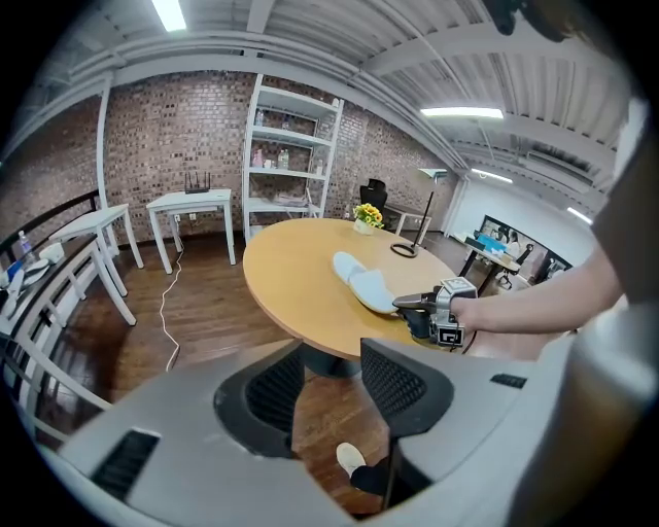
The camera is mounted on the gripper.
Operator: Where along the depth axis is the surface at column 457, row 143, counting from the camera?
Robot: 327.0 centimetres.
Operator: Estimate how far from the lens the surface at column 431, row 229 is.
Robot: 596.2 centimetres.
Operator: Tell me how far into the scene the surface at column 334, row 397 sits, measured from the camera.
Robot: 78.4 centimetres.
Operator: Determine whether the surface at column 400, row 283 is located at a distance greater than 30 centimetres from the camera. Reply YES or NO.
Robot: YES.
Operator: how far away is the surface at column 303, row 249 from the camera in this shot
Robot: 65.2 centimetres.
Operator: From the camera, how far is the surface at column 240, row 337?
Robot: 96.6 centimetres.
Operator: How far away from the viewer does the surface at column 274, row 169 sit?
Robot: 154.2 centimetres.
